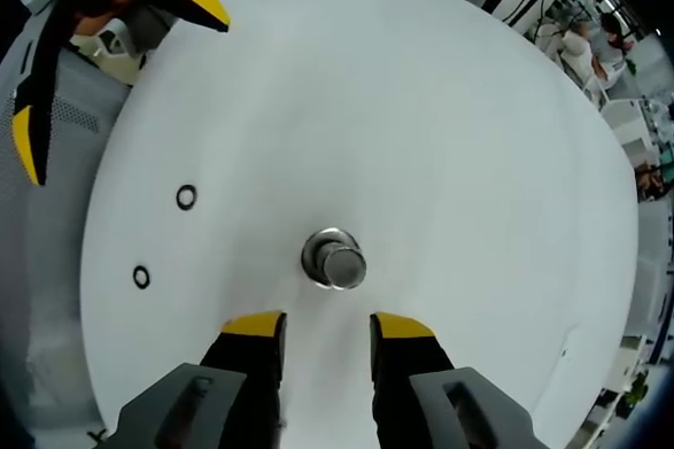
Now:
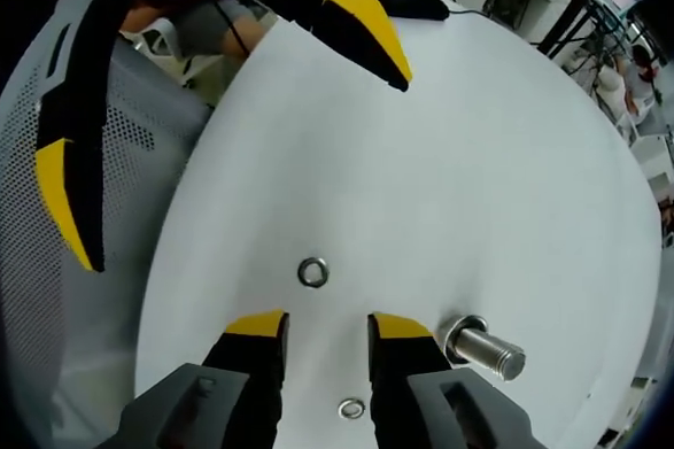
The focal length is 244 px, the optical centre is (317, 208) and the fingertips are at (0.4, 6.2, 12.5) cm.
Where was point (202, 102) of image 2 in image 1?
[122, 84]
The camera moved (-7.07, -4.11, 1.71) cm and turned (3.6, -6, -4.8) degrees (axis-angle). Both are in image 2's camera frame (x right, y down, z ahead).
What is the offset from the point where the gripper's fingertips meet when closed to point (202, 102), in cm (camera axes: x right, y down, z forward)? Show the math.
Match in image 1: (122, 84)
Lens distortion: too large to triangulate
Estimated depth ≈ 17.4 cm
Right of the camera ≈ -9.5 cm
Down from the camera ≈ -8.8 cm
Offset = (right, down, depth) − fingertips = (-9.5, -8.8, 17.4) − (0.4, 6.2, 12.5) = (-9.9, -15.0, 4.9) cm
If I closed now, would that point be between the fingertips? no
